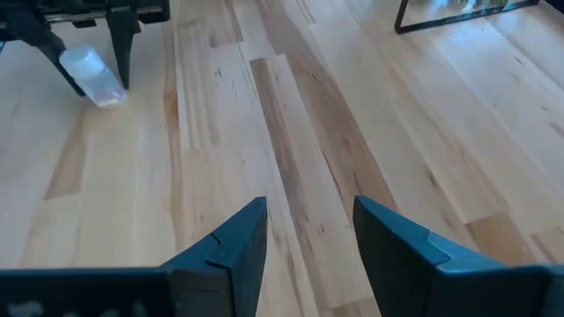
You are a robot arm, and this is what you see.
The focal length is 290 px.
How far left/right must the TCP travel to sit in line with the pale white-capped bottle? Use inches.
Answer:
It comes to 8.0 inches left.
Determine the axial distance between the fingertips and the pale white-capped bottle. Use inches.
Answer:
7.2 inches more.
As viewed from the wrist camera, by how much is the pale white-capped bottle above or below the gripper's line? Use inches.
Answer:
You need 1.7 inches up.
